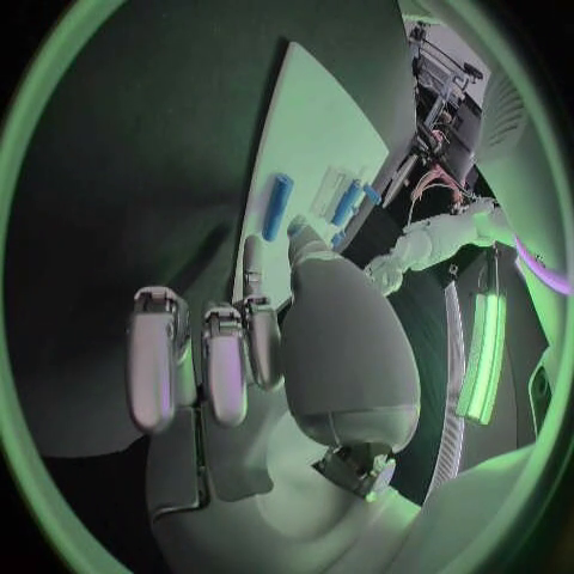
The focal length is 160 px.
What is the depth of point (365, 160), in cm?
21.8
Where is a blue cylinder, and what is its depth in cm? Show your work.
Position in the image: (346, 203)
Opposite edges: (334, 224), (359, 181)
Apparent size = √((359 − 334)² + (224 − 181)²) = 50 px
Physical size ≈ 6.3 cm
Depth = focal length × physical size ÷ apparent size = 160 × 6.3 ÷ 50 = 20.2 cm
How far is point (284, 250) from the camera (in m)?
0.218
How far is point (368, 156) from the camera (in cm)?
21.8
